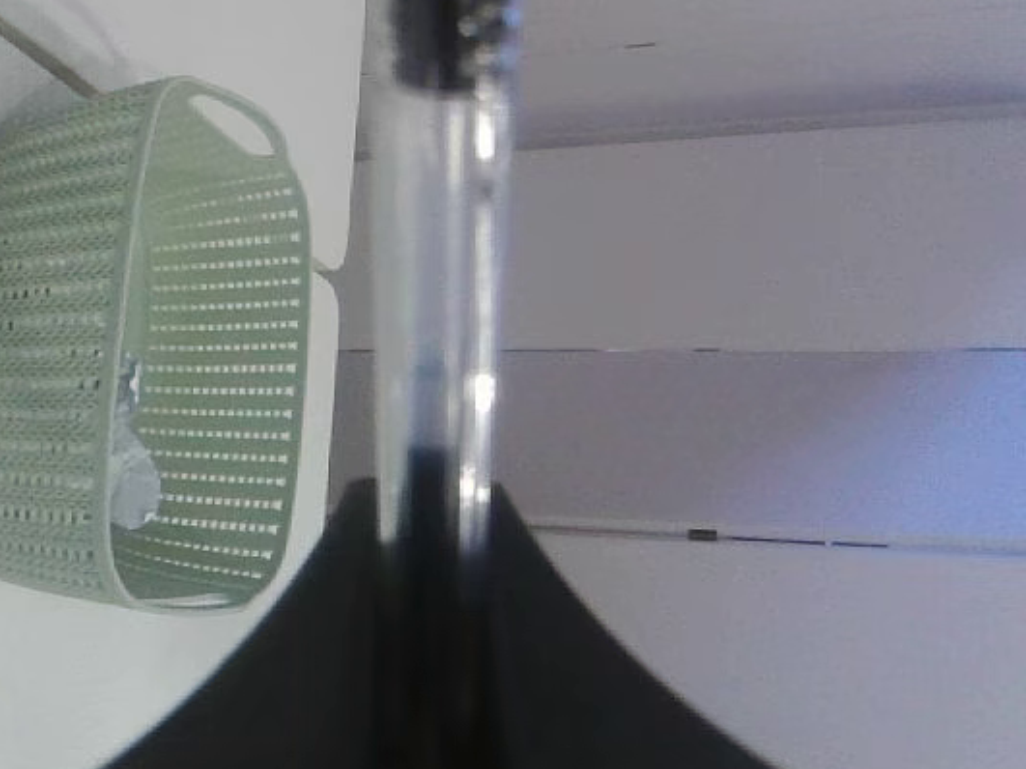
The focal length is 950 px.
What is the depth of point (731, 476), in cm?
156.8
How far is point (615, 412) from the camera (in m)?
1.72
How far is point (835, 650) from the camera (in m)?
1.41
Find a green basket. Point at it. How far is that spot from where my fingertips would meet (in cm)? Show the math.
Where the fingertips would meet: pixel (427, 552), depth ≈ 12.0 cm
Green basket: pixel (105, 199), depth ≈ 34.6 cm
Ahead = object depth - fingertip depth = 34.6 - 12.0 = 22.6 cm
Right of the fingertips ≈ -11.3 cm
Down from the fingertips ≈ -6.9 cm
Distance = sqrt(ahead^2 + right^2 + down^2) = sqrt(22.6^2 + (-11.3)^2 + (-6.9)^2) = 26.2 cm
